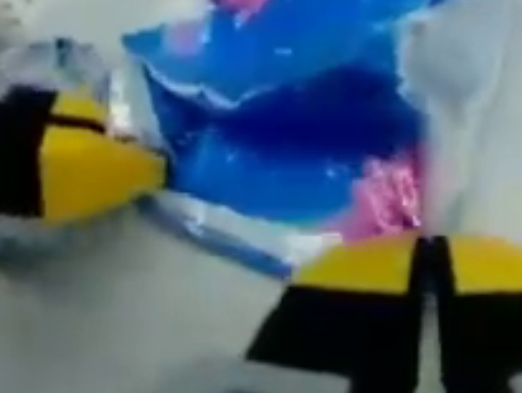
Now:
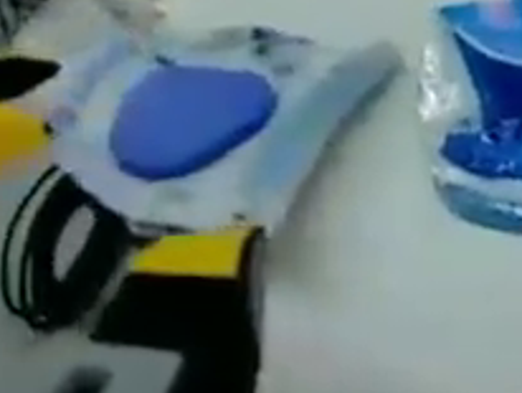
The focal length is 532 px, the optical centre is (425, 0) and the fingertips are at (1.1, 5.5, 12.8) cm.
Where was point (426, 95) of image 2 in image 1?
[113, 116]
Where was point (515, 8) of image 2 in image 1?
[201, 29]
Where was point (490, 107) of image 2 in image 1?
[169, 124]
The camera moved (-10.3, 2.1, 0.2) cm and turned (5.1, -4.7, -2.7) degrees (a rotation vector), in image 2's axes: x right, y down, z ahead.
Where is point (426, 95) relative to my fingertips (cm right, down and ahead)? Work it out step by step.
Match in image 1: (113, 116)
Lens distortion: too large to triangulate
Depth ≈ 17.4 cm
Right of the camera = (x − centre x) × depth / focal length = (426 − 425) × 17.4 / 532 = 0.0 cm
Down from the camera = (y − centre y) × depth / focal length = (95 − 0) × 17.4 / 532 = 3.1 cm
Offset = (right, down, depth) − fingertips = (0.0, 3.1, 17.4) − (1.1, 5.5, 12.8) = (-1.1, -2.4, 4.6) cm
Is that point where the fingertips would close? no
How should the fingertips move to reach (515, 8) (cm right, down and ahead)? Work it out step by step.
Match in image 1: (201, 29)
Lens distortion: large, but it has little effect on this depth
Corrected for the turn = (201, 29) rotated by (-5.1, 4.7, 2.7) degrees = (247, 66)
Parallax in x = 247 − 515 = -268 px
Pixels from centre = 247 − 425 = -178 px
Depth = (focal length × move right − pixels from centre × move ahead) / parallax = (532 × (-10.3) − (-178) × 0.2) / (-268) = (-5479.6 − (-35.6)) / (-268) = -5444 / (-268) = 20.3 cm
Right of the camera = (x − centre x) × depth / focal length = (515 − 425) × 20.3 / 532 = 3.4 cm
Down from the camera = (y − centre y) × depth / focal length = (8 − 0) × 20.3 / 532 = 0.3 cm
Offset = (right, down, depth) − fingertips = (3.4, 0.3, 20.3) − (1.1, 5.5, 12.8) = (2.3, -5.2, 7.5) cm
Is that point where the fingertips would close? no
